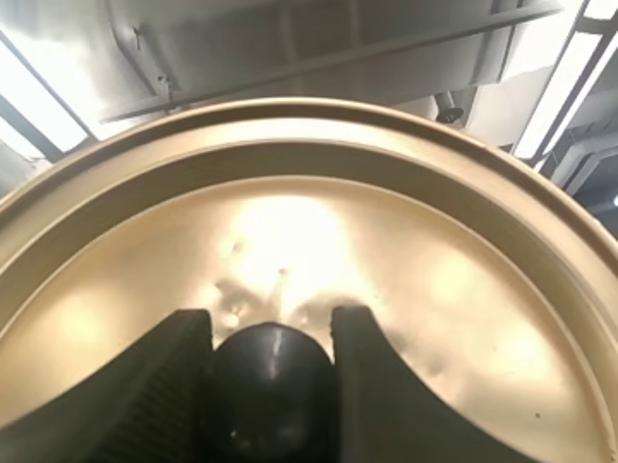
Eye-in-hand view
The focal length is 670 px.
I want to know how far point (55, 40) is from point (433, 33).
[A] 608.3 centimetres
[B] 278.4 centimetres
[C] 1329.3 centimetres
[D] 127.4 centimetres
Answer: [D] 127.4 centimetres
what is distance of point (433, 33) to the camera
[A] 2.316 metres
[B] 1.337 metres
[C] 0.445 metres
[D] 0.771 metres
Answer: [A] 2.316 metres
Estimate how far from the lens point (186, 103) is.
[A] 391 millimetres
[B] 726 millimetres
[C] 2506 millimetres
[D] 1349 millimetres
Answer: [C] 2506 millimetres
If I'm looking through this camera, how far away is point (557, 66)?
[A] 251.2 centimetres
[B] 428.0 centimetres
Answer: [A] 251.2 centimetres
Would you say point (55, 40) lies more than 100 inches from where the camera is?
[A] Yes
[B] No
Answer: [B] No
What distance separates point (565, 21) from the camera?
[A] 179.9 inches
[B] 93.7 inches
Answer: [B] 93.7 inches
